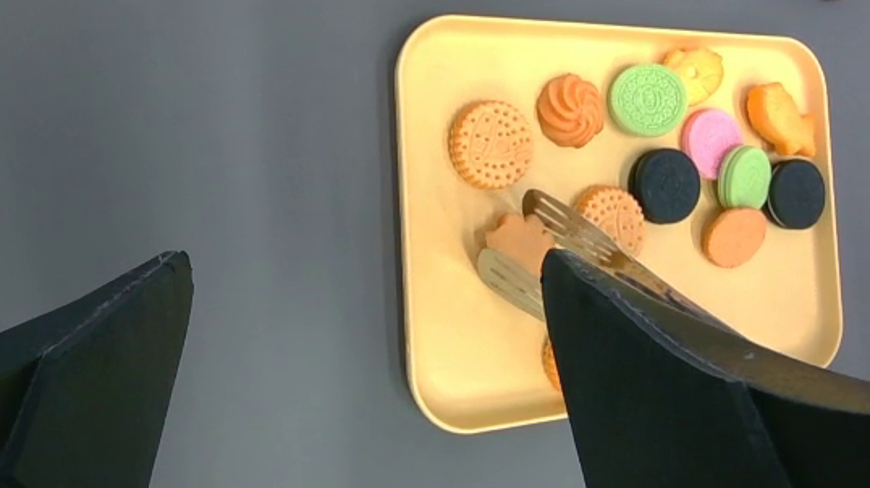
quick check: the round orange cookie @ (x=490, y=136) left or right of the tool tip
Right.

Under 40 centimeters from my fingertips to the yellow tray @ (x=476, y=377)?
Yes.

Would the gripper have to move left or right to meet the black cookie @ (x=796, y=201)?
Right.

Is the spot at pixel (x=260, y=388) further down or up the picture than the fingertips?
Down.

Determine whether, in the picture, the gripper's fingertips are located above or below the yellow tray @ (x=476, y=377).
Above.

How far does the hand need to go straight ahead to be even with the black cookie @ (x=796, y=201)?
17.3 centimeters.

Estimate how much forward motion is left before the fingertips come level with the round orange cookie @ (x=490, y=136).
15.9 centimeters.

